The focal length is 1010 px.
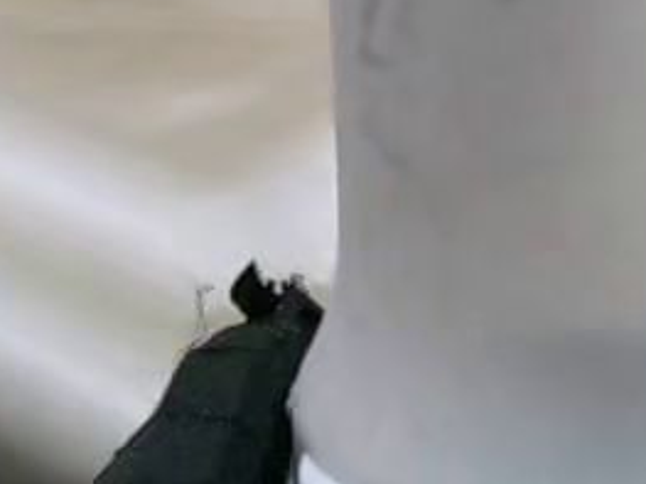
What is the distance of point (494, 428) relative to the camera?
5.7cm

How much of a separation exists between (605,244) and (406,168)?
0.012m

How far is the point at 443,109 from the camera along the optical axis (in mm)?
56

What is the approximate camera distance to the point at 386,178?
0.194 ft

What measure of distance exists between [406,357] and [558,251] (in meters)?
0.012

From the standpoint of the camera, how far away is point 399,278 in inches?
2.36

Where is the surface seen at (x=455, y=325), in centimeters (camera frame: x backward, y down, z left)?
(-5.8, 0.5, -0.8)

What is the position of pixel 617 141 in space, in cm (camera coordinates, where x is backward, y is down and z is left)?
(-5.3, -0.6, -1.6)

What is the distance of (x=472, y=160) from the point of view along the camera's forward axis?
2.18 inches

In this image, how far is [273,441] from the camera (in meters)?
0.072

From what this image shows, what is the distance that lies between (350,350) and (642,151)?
0.074 ft

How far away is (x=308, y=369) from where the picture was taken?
0.231 ft

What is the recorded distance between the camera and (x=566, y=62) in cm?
5.3

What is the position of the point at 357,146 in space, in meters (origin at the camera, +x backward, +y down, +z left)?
(-0.061, -0.006, -0.002)

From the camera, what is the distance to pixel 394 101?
5.8cm

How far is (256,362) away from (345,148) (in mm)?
23
